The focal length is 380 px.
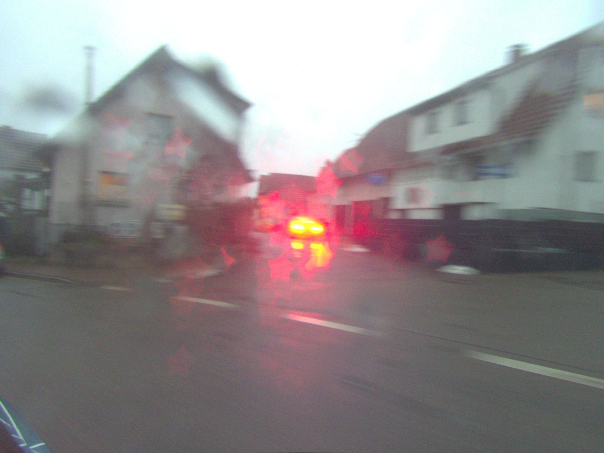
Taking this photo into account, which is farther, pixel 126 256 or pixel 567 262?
pixel 126 256

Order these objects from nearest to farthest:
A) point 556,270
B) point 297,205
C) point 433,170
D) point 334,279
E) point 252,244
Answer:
point 334,279 < point 556,270 < point 252,244 < point 433,170 < point 297,205

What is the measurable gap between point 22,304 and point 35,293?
160 cm

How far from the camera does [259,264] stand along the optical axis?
1241 centimetres

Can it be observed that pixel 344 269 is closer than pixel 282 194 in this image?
Yes

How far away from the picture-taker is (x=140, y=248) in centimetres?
1190

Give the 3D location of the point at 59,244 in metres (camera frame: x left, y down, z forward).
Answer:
(9.14, 0.65, 14.29)

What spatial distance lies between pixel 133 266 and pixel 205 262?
86.9 inches

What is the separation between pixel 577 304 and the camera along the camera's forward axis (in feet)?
22.6

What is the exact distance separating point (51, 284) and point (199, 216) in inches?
184

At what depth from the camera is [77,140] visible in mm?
15423

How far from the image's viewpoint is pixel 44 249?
15184 mm

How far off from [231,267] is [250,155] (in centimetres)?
512

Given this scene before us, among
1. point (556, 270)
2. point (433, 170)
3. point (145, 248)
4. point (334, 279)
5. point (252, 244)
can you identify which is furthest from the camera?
point (433, 170)

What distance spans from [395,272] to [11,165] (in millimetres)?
28978

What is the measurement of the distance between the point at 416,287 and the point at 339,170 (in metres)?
20.9

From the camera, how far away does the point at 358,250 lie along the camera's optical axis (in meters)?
15.9

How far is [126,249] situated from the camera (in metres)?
12.0

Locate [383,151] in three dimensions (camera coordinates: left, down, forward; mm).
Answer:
(-5158, -4596, 23693)

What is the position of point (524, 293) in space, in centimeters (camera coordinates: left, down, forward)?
(-468, 137, 787)

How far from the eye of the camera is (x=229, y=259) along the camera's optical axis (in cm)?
1272

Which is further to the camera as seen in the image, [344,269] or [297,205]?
[297,205]

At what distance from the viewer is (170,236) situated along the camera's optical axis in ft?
41.0
